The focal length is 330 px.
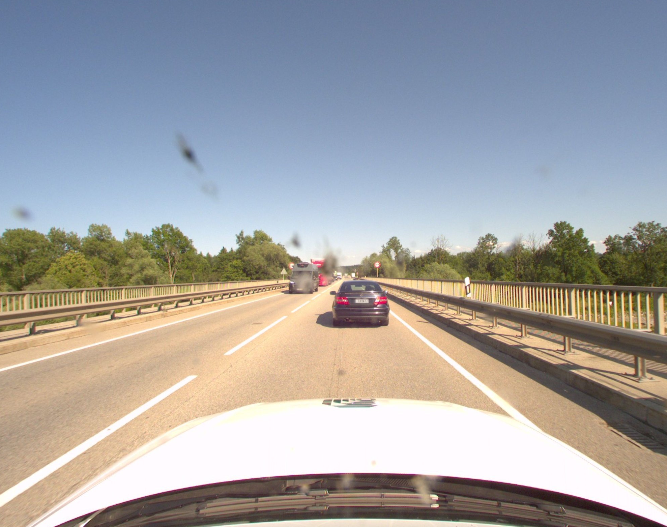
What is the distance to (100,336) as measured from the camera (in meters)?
8.72

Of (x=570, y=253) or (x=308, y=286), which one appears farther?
(x=570, y=253)

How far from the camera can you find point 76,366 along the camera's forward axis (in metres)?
5.71

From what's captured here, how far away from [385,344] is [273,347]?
2.41 metres

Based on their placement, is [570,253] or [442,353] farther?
[570,253]

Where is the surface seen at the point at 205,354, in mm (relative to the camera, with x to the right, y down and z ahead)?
(-2523, 1786, 6525)

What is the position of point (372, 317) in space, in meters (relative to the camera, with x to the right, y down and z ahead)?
(1.05, 1.42, 8.60)

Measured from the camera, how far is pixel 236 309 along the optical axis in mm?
15380

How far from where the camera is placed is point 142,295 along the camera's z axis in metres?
14.2

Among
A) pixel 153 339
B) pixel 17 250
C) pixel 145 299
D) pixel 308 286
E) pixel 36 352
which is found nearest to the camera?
pixel 36 352

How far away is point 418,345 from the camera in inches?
274

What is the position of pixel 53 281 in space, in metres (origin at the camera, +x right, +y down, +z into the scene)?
(-55.52, 3.66, 66.88)

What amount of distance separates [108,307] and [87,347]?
3.14m

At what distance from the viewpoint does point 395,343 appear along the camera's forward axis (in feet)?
23.5

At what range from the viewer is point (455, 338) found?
7625mm

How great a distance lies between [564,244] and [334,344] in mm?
89683

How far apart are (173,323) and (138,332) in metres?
1.70

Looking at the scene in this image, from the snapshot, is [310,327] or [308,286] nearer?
[310,327]

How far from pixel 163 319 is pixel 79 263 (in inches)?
3357

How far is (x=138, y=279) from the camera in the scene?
224ft

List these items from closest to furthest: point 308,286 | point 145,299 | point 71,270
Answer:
point 145,299 < point 308,286 < point 71,270

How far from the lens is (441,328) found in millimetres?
8955

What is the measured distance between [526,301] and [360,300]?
4.40m
